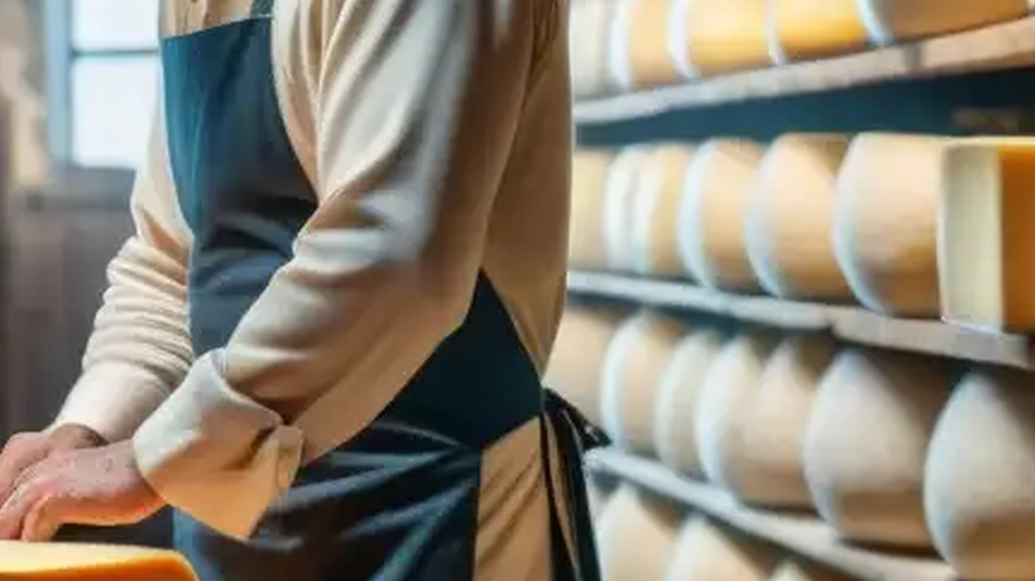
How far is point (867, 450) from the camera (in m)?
3.400
